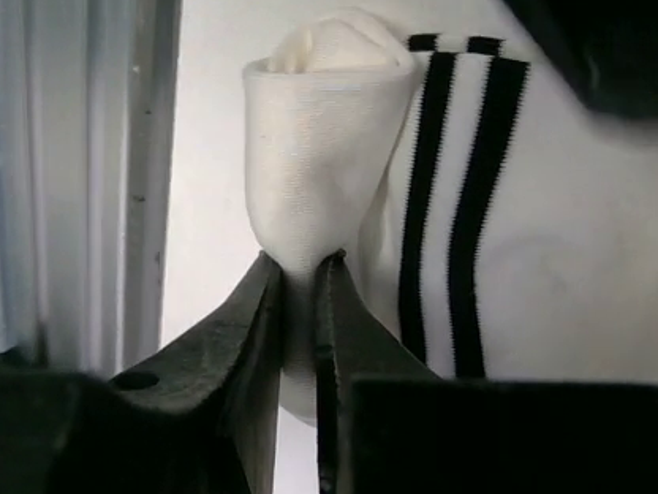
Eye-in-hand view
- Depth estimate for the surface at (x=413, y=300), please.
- 150mm
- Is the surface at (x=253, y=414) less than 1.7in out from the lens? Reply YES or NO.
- NO
